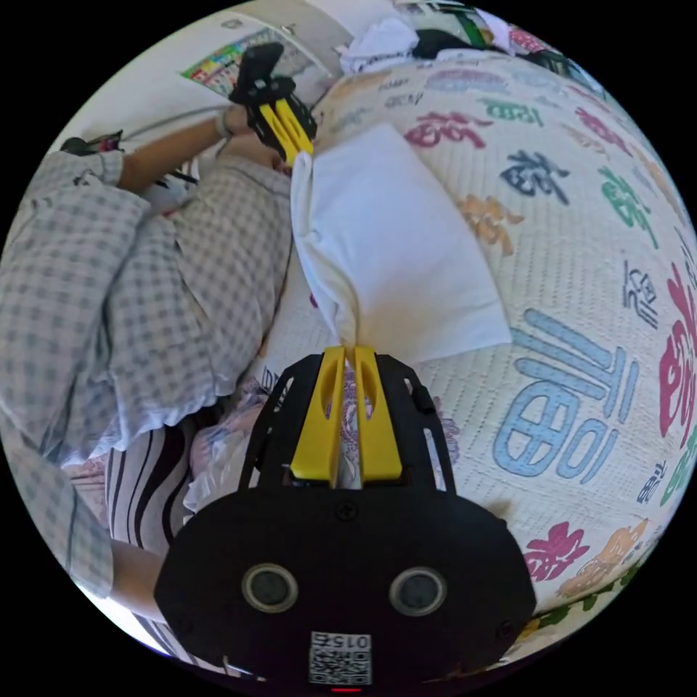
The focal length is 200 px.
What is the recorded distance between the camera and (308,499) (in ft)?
0.153

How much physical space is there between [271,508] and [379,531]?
1.14 inches

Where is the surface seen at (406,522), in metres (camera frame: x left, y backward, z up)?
(-0.015, -0.041, -0.043)

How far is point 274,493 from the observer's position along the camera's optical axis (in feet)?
0.155

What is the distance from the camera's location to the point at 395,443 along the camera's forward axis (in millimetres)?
68

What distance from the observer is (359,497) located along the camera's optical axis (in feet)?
0.155

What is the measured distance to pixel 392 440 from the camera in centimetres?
6.9

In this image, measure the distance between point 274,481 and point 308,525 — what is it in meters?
0.020

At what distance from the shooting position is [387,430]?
72 mm

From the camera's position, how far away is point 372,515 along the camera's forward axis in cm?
4.3

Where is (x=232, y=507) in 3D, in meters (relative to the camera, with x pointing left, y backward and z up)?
(0.033, -0.042, -0.043)

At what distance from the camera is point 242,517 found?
0.132 ft

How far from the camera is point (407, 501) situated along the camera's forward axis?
46mm

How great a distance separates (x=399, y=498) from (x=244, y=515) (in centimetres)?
4.3

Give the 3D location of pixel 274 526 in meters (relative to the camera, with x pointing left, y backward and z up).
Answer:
(0.019, -0.039, -0.044)
